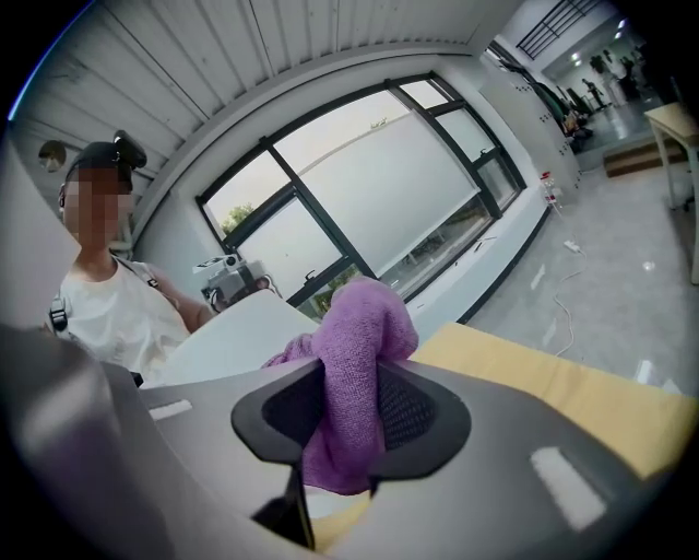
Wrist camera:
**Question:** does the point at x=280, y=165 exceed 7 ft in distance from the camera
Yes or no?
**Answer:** no

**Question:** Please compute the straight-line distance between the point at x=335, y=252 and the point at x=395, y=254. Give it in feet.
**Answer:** About 1.9 ft apart.

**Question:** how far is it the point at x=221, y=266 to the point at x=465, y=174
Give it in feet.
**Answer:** It comes to 7.6 ft.

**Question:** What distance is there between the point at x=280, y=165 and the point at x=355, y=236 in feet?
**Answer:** About 3.3 ft, straight-line.

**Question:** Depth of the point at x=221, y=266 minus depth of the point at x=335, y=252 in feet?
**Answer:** My estimate is -4.0 ft.

